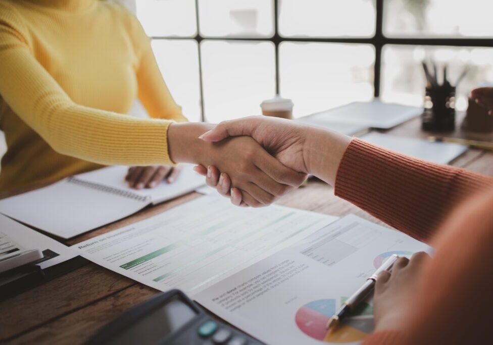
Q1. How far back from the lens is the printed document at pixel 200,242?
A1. Estimated at 69.7cm.

